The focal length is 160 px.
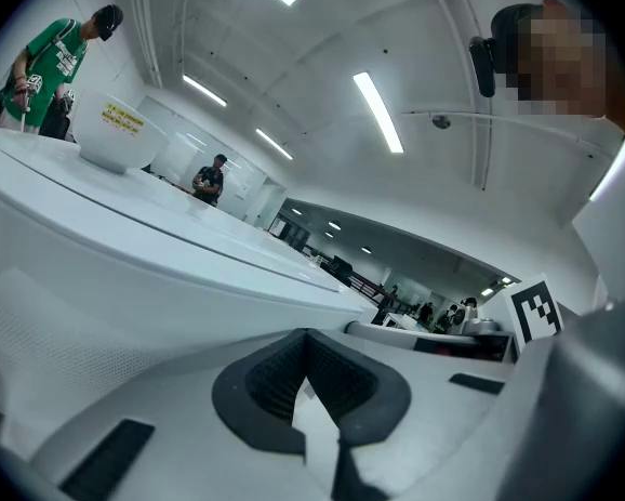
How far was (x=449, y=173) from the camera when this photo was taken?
241.8 centimetres

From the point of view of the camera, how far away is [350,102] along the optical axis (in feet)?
7.79

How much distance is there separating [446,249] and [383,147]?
2373mm

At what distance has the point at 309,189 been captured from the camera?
469.1cm

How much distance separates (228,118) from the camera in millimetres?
3532

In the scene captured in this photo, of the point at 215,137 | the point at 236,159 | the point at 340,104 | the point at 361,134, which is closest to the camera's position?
the point at 340,104

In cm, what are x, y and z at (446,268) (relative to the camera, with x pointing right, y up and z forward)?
(385.0, -52.9, 398.3)

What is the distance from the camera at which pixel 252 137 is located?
4180 mm

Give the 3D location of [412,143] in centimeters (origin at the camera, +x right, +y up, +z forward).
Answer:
(186.7, 197.1, 244.8)

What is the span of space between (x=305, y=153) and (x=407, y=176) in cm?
334.5

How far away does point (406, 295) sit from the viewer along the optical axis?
4.83 meters

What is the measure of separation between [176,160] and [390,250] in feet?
20.86

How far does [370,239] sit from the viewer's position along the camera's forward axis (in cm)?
467.6

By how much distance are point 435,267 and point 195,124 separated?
25.302ft

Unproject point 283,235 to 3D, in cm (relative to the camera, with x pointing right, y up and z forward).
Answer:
(-67.3, 35.8, 377.5)

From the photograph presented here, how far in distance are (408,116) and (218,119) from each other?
4608 millimetres

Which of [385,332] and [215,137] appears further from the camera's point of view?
[215,137]

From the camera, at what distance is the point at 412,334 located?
104 millimetres

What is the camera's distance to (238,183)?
4.44 metres

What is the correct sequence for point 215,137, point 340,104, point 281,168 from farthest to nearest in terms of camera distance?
point 281,168 > point 215,137 > point 340,104

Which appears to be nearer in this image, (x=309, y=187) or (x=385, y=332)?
(x=385, y=332)

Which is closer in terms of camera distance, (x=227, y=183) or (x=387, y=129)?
(x=387, y=129)

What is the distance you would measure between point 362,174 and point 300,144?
235.3cm
